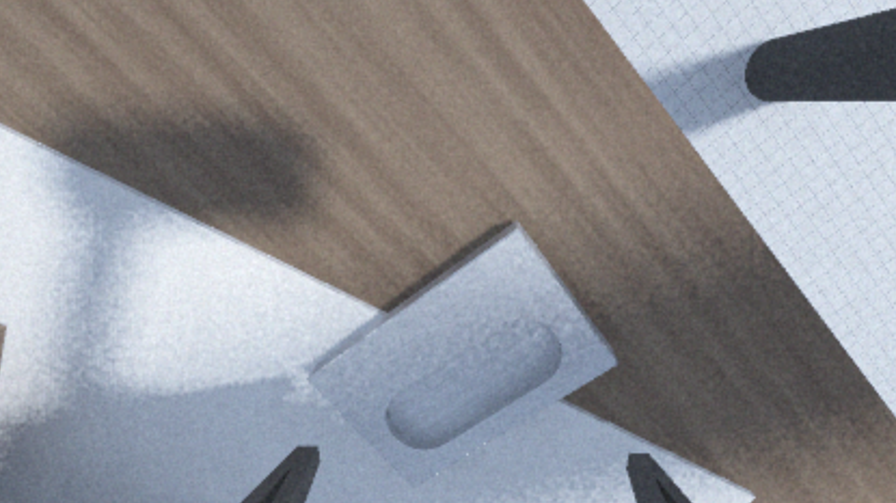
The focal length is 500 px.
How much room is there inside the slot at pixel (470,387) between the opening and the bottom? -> 4 mm
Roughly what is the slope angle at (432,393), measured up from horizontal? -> 0°
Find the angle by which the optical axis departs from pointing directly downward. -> 18°
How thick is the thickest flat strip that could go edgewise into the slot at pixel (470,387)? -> 20 mm
